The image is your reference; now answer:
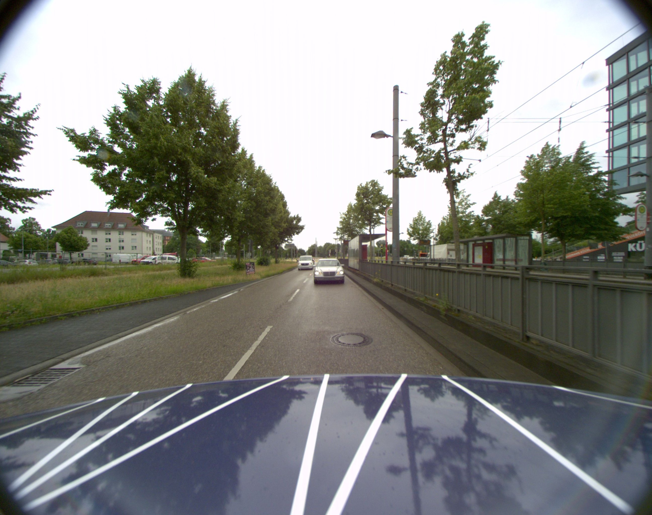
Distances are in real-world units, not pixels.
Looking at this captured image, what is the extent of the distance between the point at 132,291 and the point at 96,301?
2007 mm

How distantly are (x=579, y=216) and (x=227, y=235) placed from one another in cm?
3839

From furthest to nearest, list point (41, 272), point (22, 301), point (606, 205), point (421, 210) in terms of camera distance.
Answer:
point (421, 210), point (606, 205), point (41, 272), point (22, 301)

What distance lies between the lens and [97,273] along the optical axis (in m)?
18.2

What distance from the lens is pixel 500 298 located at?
10.6 feet

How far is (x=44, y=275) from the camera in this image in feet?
48.8

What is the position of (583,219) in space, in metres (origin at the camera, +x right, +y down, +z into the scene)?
(26.29, -4.15, 23.47)

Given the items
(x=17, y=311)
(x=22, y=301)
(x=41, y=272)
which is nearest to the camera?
(x=17, y=311)

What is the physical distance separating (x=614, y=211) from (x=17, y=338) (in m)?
38.6

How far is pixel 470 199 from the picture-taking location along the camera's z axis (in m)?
24.4

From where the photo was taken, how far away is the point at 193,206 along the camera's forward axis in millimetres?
15574

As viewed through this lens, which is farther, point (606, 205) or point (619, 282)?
point (606, 205)

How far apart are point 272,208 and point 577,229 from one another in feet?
102

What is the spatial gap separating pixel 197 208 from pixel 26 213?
28.6 feet

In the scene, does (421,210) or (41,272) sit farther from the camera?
(421,210)

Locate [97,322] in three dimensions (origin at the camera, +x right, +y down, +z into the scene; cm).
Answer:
(-611, 166, 609)

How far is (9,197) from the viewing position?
6.57 metres

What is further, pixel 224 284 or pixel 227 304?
pixel 224 284

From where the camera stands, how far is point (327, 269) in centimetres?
1410

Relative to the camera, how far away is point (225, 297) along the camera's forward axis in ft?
32.5

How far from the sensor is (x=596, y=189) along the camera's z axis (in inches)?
842

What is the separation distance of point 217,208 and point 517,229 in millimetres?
39561

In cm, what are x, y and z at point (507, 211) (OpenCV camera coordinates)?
(2619, -703, 3317)
